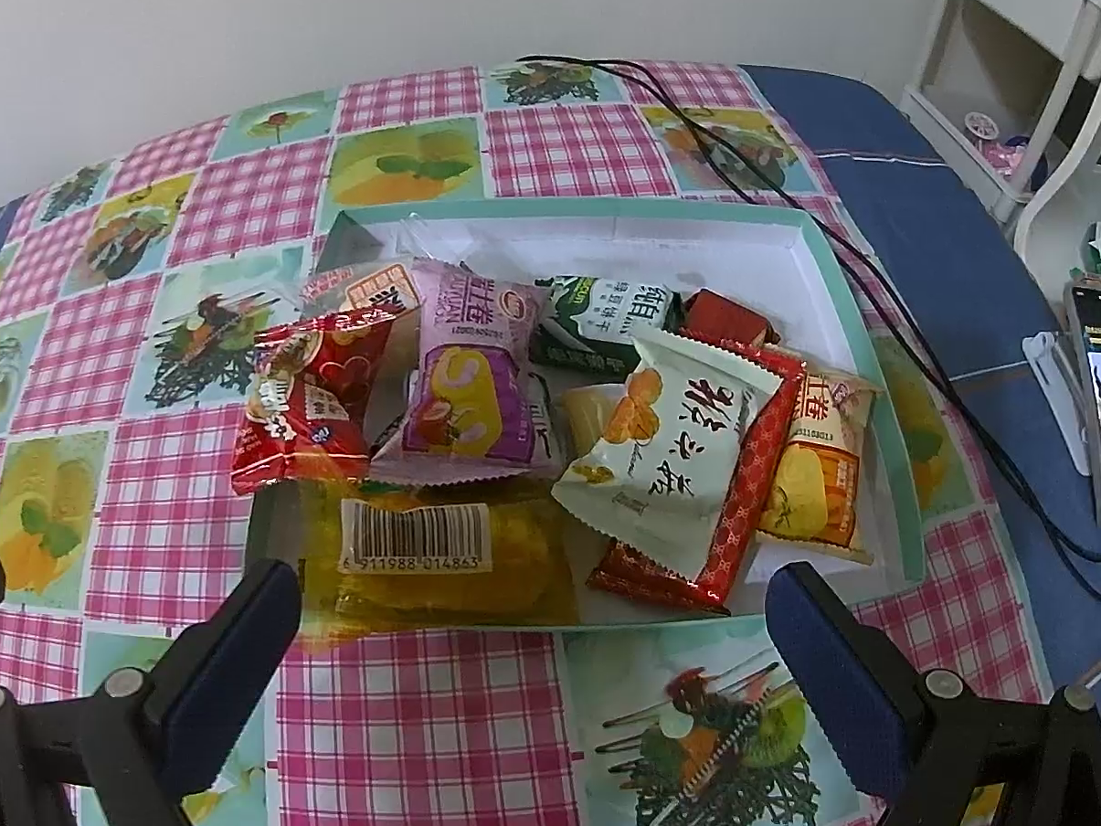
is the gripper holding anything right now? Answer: No, the jaws are open and nothing is gripped between them.
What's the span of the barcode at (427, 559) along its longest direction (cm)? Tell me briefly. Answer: The object referred to as the barcode at (427, 559) is roughly 4.9cm long.
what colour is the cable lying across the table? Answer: black
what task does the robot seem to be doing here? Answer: picking or sorting packaged snacks
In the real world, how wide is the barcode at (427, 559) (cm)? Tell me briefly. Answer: From the image, the width of the barcode at (427, 559) is estimated at 2.1cm.
